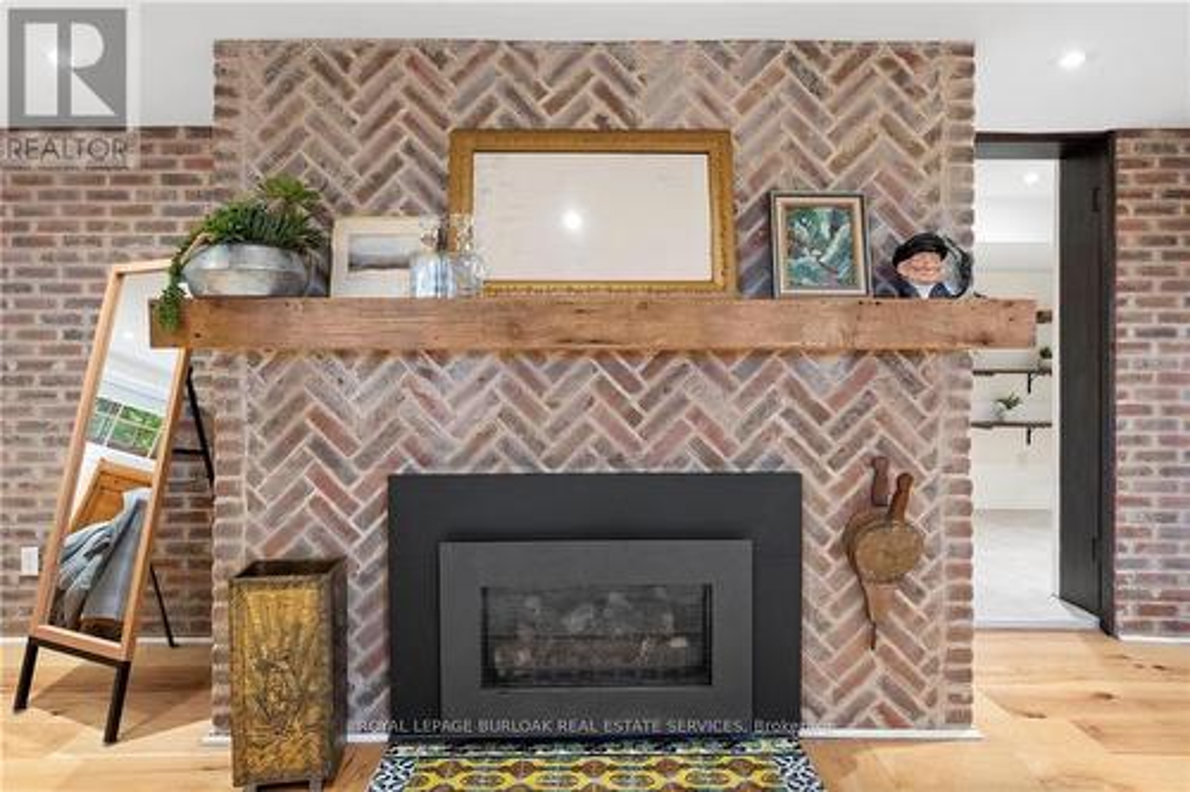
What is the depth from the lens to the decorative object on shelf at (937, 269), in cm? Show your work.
Edges: (891, 264), (972, 264)
Physical size across the view ≈ 23.4 cm
Size in the image = 972 - 891 = 81 px
Focal length ≈ 900 px
Depth = focal length * physical size / size in the image = 900 * 23.4 / 81 = 260.0 cm
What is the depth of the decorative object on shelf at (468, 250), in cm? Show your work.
Edges: (462, 214), (471, 296)
Physical size across the view ≈ 23.4 cm
Size in the image = sqrt((471 - 462)^2 + (296 - 214)^2) = 82 px
Depth = focal length * physical size / size in the image = 900 * 23.4 / 82 = 256.8 cm
